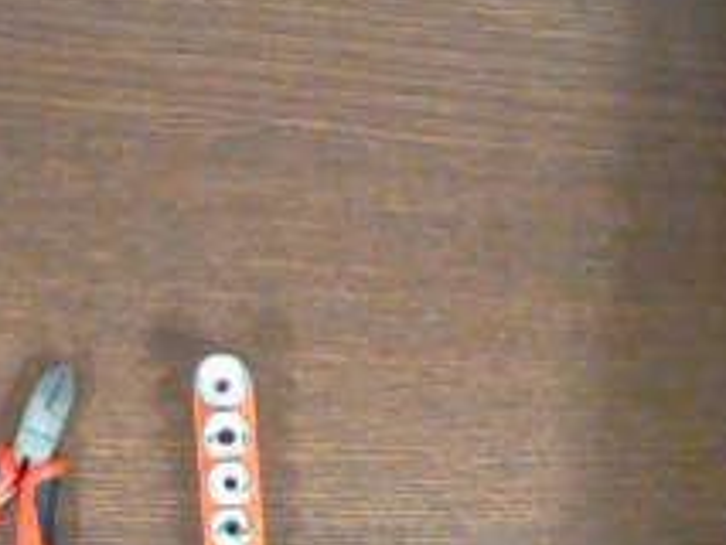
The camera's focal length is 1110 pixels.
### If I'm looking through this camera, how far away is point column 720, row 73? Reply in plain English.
Point column 720, row 73 lies at roughly 0.391 m from the camera.

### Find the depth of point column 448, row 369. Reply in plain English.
The camera sees point column 448, row 369 at a depth of 0.356 m.

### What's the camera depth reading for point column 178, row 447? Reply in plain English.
In this image, the depth of point column 178, row 447 is roughly 0.343 m.

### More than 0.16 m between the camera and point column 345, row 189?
yes

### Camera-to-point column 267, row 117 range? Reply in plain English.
The estimated depth of point column 267, row 117 from the camera is 0.373 m.

